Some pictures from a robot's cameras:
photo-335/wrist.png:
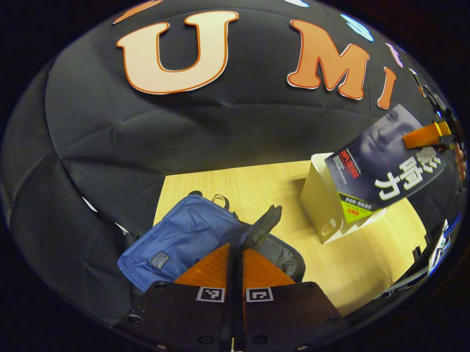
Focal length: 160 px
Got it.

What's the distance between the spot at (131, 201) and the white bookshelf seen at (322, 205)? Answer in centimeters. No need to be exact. 75 centimeters.
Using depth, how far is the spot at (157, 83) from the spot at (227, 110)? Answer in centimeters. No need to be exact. 23 centimeters.
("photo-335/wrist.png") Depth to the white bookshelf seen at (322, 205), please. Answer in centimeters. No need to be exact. 40 centimeters.
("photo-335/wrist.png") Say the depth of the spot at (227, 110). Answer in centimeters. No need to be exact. 44 centimeters.
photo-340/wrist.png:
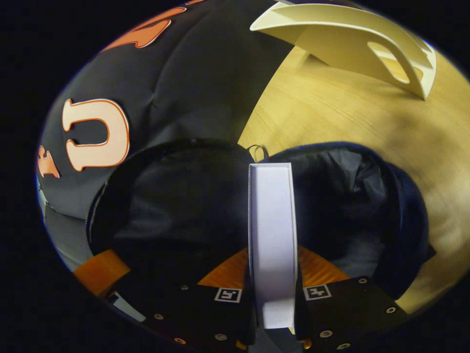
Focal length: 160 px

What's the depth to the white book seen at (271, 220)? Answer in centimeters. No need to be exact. 10 centimeters.
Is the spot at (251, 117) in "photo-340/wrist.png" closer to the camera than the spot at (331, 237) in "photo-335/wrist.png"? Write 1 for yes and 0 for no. 0
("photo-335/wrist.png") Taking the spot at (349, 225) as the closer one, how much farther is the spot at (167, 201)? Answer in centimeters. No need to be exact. 20 centimeters.
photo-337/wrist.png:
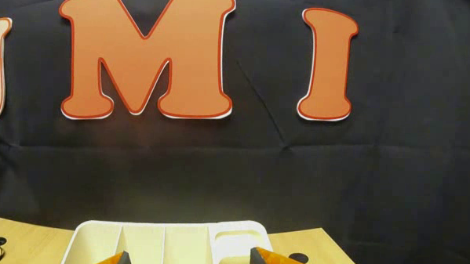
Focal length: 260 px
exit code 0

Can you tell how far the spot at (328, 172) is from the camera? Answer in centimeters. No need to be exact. 68 centimeters.
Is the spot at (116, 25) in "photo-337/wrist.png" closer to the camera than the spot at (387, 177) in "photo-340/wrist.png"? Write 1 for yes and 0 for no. 0
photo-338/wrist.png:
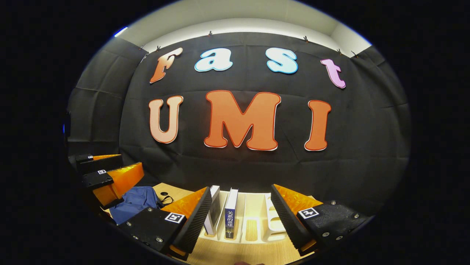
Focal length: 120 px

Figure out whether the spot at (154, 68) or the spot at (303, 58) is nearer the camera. The spot at (303, 58).
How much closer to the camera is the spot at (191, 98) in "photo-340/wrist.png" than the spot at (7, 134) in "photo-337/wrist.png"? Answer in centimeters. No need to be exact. 7 centimeters.
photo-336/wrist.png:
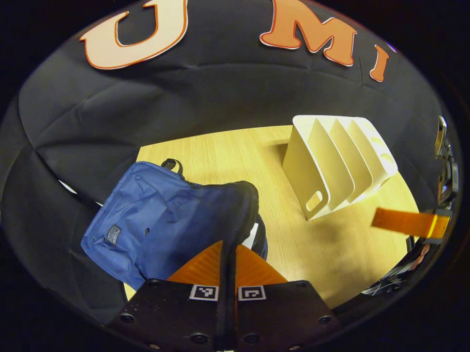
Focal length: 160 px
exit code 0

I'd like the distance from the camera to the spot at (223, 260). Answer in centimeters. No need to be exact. 10 centimeters.
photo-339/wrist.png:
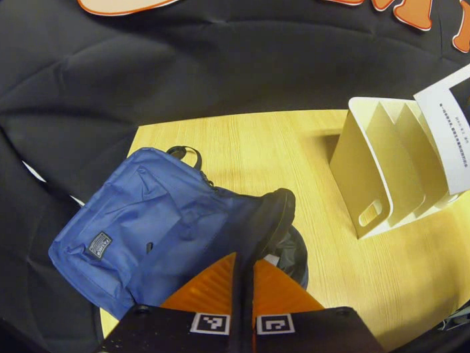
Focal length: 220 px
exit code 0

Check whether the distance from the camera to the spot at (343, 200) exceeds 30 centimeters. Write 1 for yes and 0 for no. 1
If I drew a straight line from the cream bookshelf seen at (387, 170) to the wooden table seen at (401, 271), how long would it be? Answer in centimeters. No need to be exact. 25 centimeters.
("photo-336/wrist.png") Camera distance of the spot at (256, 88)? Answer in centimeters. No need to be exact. 42 centimeters.
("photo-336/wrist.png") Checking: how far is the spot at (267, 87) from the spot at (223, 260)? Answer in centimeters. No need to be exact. 52 centimeters.
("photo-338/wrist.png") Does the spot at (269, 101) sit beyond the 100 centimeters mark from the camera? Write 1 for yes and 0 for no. 0
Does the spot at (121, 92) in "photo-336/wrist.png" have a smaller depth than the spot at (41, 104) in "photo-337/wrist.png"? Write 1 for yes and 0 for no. 1
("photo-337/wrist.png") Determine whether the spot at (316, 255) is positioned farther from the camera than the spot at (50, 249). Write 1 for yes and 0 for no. 1
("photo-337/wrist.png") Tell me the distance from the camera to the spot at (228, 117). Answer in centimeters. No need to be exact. 58 centimeters.
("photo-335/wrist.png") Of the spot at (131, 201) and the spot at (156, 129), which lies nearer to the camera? The spot at (156, 129).
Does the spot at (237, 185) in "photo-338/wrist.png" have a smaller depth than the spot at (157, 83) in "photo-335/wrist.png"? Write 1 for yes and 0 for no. 0
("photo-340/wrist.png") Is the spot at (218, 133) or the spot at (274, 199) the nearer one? The spot at (274, 199).
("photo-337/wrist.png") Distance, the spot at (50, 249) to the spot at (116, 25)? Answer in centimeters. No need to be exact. 67 centimeters.
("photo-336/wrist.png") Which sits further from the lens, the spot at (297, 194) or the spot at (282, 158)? The spot at (282, 158).
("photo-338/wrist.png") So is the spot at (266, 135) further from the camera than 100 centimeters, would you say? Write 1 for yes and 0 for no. 0
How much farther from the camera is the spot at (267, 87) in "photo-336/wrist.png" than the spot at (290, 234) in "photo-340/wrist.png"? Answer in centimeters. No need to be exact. 32 centimeters.
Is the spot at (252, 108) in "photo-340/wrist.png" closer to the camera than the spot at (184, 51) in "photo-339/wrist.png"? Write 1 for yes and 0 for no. 0
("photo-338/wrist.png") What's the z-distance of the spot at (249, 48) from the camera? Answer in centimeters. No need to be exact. 60 centimeters.
